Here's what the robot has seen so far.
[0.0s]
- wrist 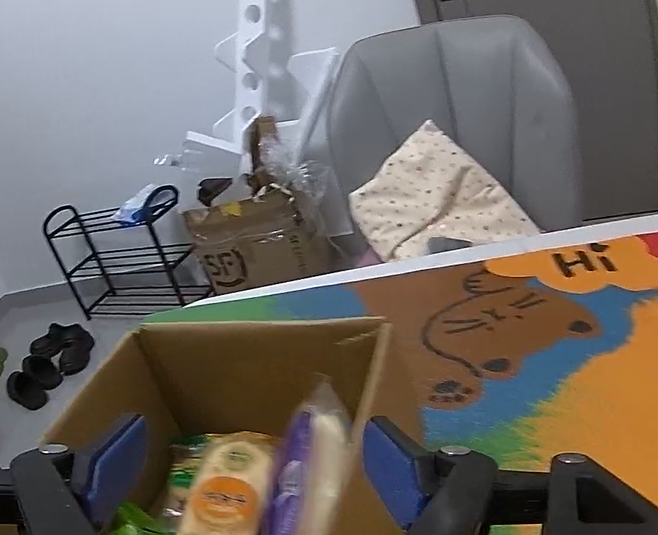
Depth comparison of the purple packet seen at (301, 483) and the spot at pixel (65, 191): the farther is the spot at pixel (65, 191).
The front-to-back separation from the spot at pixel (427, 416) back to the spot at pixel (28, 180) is 1.88 meters.
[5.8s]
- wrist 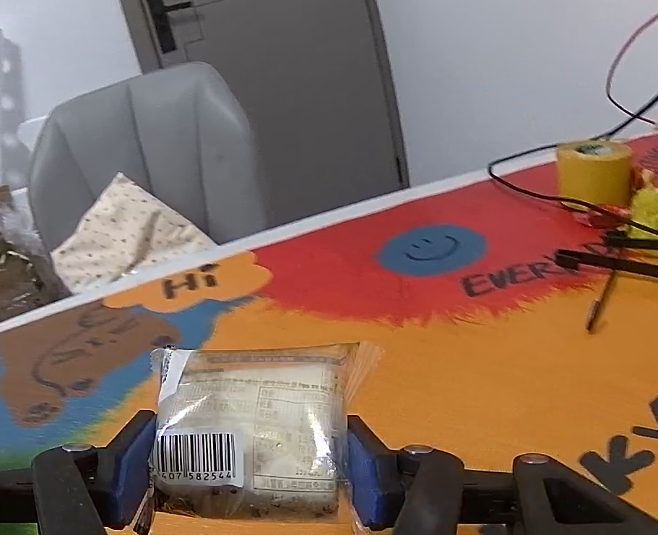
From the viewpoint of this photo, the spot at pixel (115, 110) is 1.04 meters away.
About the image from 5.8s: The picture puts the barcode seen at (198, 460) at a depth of 0.12 meters.
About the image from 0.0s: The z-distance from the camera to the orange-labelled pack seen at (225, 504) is 0.24 meters.
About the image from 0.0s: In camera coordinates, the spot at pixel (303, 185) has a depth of 1.77 meters.
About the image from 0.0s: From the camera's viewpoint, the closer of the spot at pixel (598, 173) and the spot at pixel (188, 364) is the spot at pixel (188, 364).
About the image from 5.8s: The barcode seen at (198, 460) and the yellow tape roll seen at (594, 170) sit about 0.46 meters from each other.
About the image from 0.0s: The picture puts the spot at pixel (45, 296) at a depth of 2.54 meters.
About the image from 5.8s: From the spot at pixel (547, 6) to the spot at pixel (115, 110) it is 0.95 meters.
